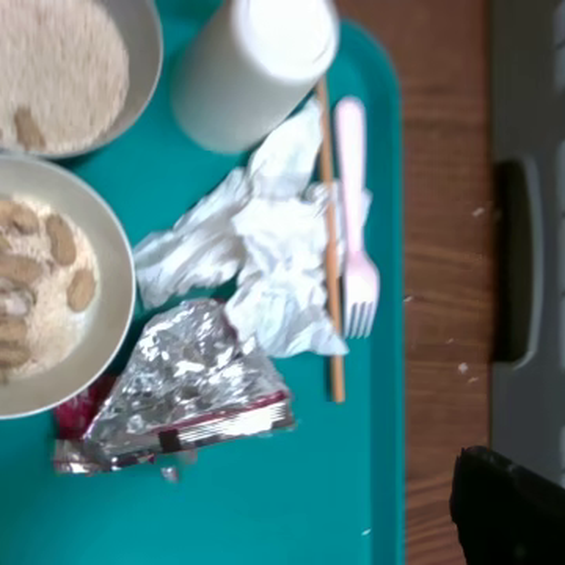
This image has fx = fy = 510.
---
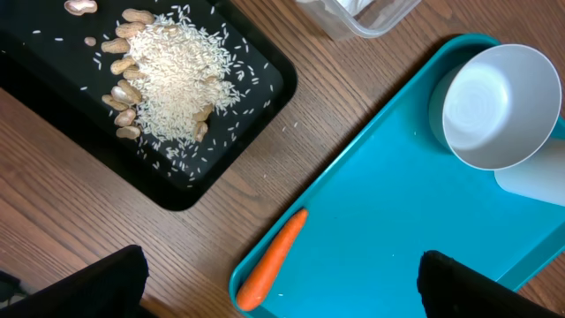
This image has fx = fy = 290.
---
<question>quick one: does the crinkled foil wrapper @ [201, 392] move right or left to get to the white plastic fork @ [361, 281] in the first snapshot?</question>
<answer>right</answer>
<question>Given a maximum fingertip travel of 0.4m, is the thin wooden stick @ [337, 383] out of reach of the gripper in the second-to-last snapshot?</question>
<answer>no</answer>
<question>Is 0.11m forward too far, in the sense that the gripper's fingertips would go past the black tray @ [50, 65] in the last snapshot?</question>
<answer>no</answer>
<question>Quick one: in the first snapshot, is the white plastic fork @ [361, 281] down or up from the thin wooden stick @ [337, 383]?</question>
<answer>up</answer>
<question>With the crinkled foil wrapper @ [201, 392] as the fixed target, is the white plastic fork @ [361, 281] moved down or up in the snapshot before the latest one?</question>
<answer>down</answer>
